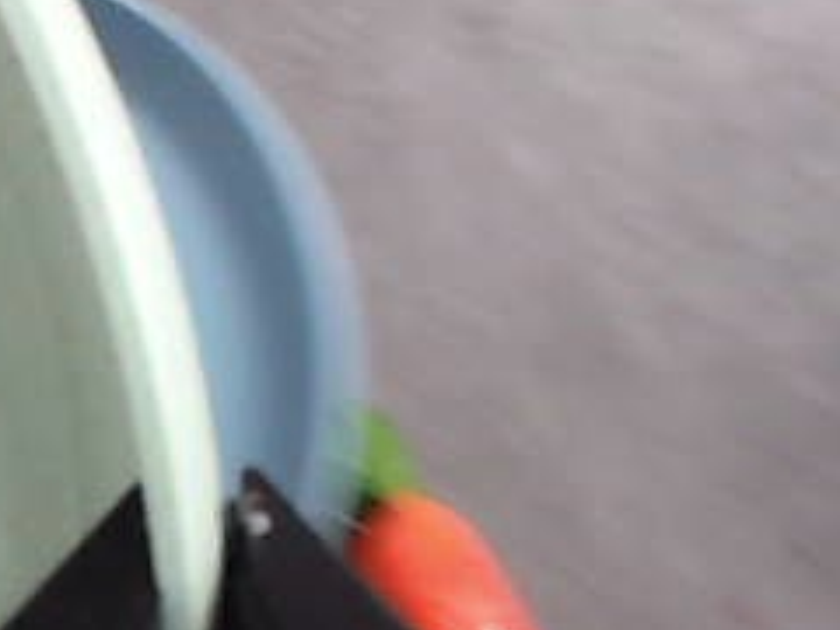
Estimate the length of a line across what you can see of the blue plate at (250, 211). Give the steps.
Real size ≈ 12.3 cm
Opposite edges: (181, 21), (338, 537)
Apparent size = √((338 − 181)² + (537 − 21)²) = 539 px
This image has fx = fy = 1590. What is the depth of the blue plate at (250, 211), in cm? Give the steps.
Distance from the camera = focal length × real size ÷ apparent size = 1590 × 12.3 ÷ 539 = 36.3 cm
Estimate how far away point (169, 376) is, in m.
0.107
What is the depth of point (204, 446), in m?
0.110
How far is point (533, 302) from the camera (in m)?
0.595
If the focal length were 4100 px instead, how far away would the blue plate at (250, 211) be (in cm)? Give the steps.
Distance from the camera = focal length × real size ÷ apparent size = 4100 × 12.3 ÷ 539 = 93.6 cm
